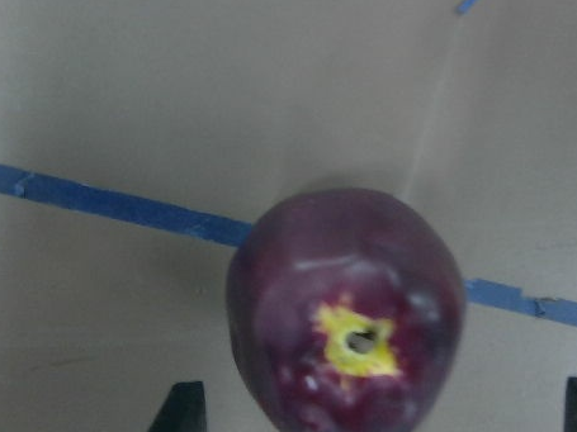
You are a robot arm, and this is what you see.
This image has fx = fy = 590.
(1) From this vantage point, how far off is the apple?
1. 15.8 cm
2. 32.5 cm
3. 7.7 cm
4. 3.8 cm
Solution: 1
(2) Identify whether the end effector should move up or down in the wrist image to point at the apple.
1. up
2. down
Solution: 1
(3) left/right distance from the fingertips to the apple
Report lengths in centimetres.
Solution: 1.0 cm to the left.
